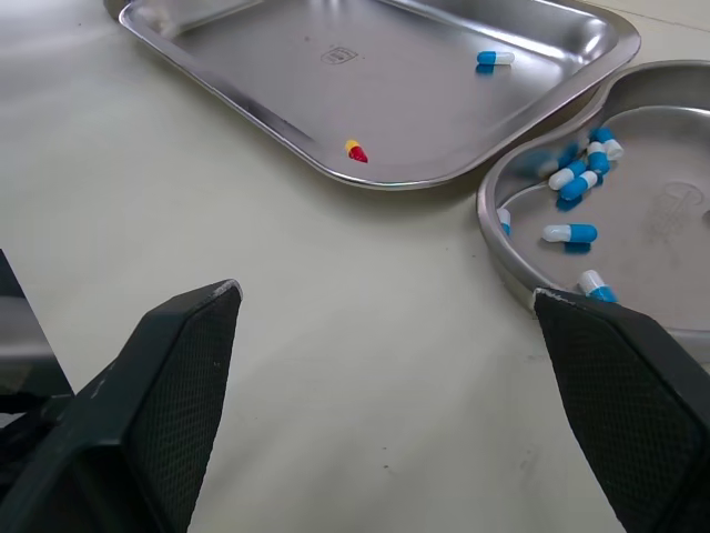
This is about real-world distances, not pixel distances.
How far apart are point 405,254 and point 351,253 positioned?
23 millimetres

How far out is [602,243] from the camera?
0.176m

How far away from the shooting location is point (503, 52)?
0.269 m

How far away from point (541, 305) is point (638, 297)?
0.088 metres

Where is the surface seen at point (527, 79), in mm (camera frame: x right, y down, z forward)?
(105, -117, 262)

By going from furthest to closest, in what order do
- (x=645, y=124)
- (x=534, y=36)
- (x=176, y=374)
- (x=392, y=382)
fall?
1. (x=534, y=36)
2. (x=645, y=124)
3. (x=392, y=382)
4. (x=176, y=374)

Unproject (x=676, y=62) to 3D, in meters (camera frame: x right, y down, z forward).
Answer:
(0.154, -0.100, 0.205)

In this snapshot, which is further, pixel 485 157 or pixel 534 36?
pixel 534 36

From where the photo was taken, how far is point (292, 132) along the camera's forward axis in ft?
0.646

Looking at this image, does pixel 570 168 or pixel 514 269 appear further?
pixel 570 168

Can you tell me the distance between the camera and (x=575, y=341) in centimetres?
8.5

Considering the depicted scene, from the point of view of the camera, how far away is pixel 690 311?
0.516ft

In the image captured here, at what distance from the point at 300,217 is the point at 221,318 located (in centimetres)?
11.5

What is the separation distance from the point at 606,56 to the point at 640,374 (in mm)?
213

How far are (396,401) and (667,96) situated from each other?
8.16 inches

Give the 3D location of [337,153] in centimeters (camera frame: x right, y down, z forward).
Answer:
(-0.8, -4.9, 18.2)

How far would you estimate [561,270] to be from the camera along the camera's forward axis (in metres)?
0.167

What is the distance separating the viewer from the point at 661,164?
20.2 centimetres

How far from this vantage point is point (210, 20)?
0.340 metres

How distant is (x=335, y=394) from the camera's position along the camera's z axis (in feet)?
0.472

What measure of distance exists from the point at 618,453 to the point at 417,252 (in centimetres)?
11.6

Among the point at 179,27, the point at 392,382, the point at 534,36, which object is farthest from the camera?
the point at 179,27

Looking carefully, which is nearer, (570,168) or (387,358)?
(387,358)
